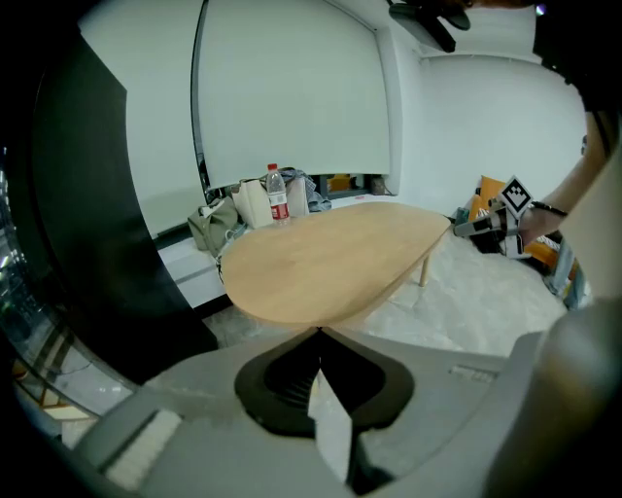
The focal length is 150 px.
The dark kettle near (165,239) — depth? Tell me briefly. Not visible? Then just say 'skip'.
skip
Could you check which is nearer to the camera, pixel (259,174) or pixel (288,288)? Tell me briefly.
Of the two, pixel (259,174) and pixel (288,288), the one nearest the camera is pixel (288,288).
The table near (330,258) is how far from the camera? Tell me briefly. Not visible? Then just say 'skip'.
From the viewpoint of this photo, the table near (330,258) is 0.324 m away.
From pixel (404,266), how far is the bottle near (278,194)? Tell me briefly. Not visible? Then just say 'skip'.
The distance of pixel (404,266) from the bottle near (278,194) is about 0.413 m.
